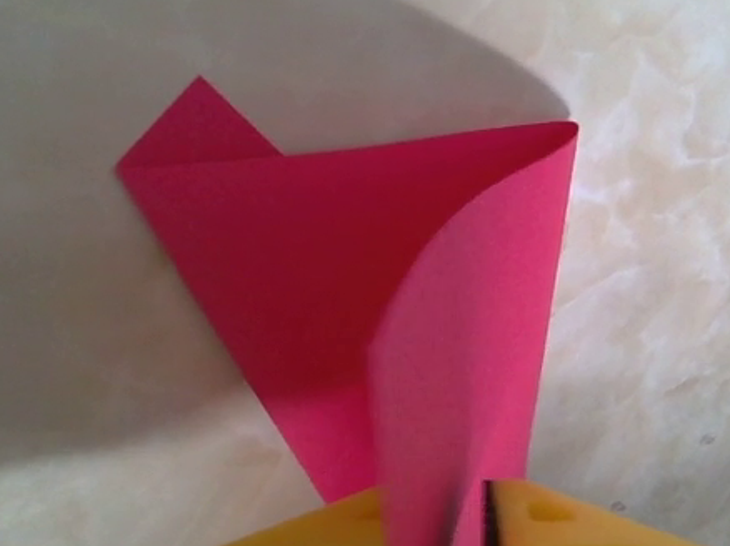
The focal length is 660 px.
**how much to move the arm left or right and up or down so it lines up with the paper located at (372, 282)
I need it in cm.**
Left 1.4 cm, up 2.7 cm.

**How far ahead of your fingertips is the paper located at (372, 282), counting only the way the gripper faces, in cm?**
~1.9 cm.

